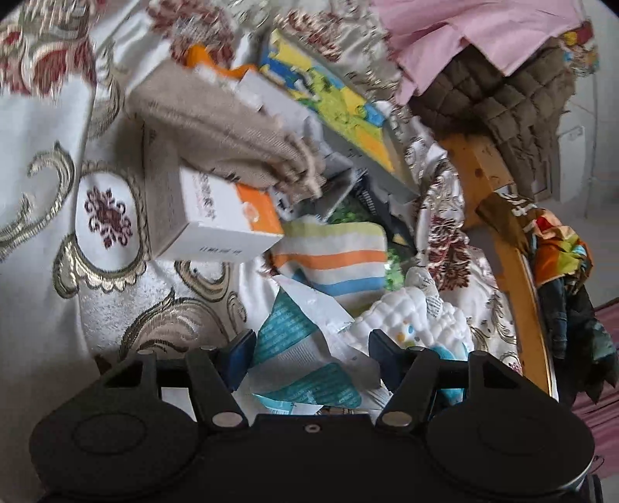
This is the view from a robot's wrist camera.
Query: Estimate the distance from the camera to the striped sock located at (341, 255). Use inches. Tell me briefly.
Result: Estimated at 8.8 in.
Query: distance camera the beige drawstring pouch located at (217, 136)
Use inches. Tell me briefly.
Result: Roughly 4.6 in from the viewpoint.
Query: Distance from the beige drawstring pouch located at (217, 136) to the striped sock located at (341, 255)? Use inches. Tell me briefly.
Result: About 5.4 in.
